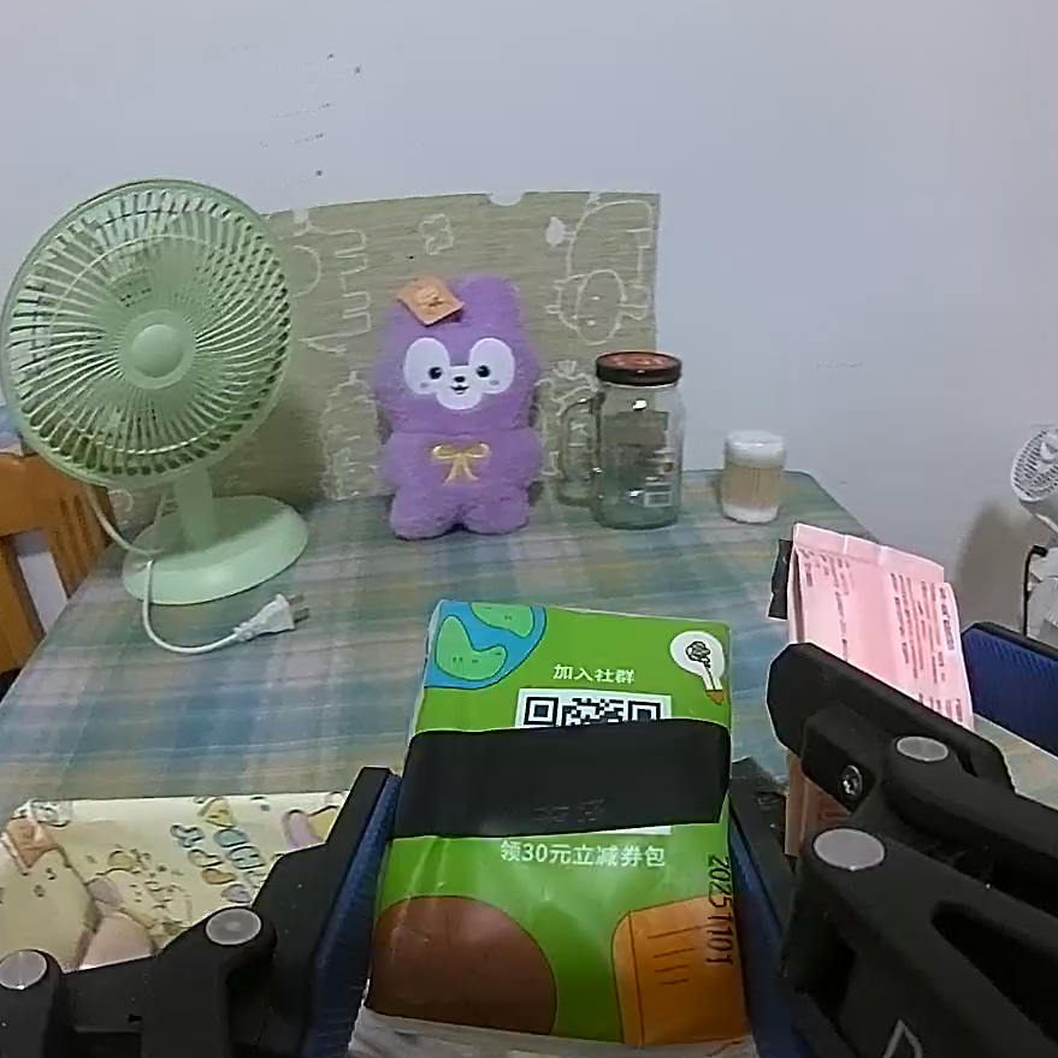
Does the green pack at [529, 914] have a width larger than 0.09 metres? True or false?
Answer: false
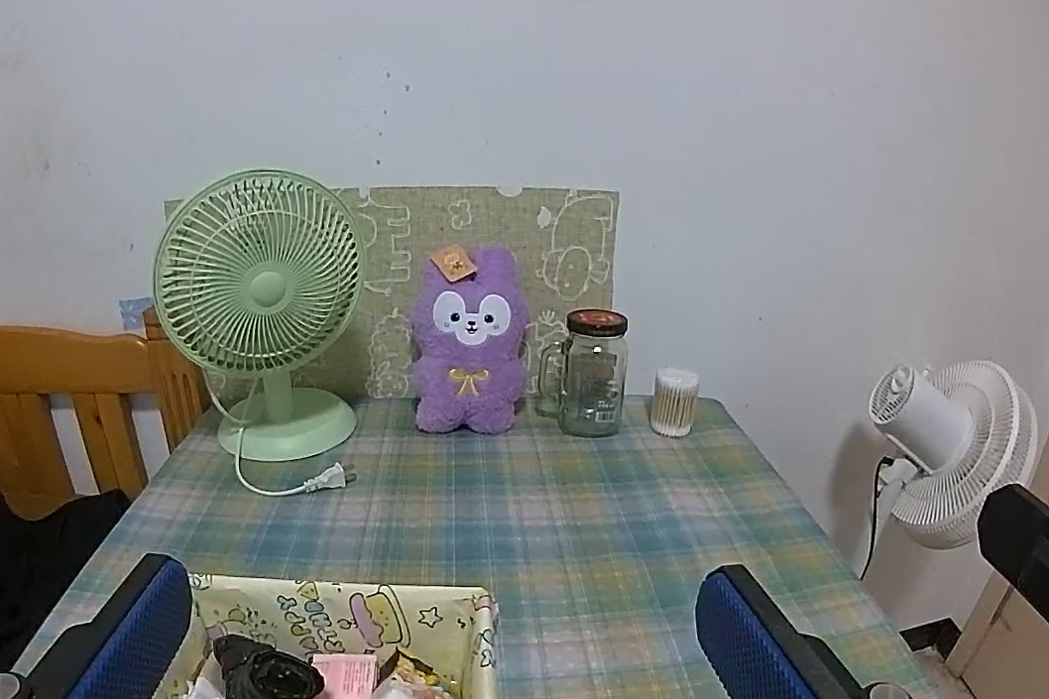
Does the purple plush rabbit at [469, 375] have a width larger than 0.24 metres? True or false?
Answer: false
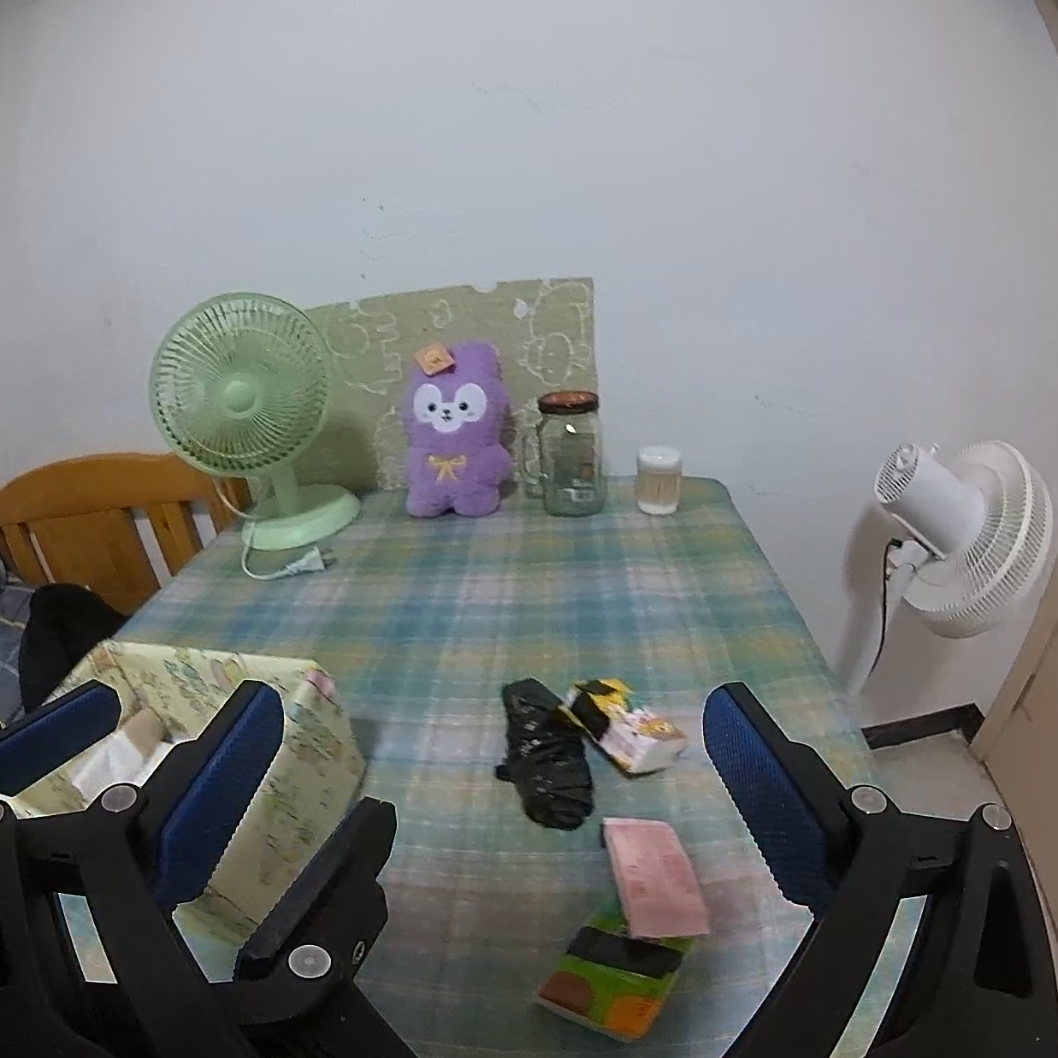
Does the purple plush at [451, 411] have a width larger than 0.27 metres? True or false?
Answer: false
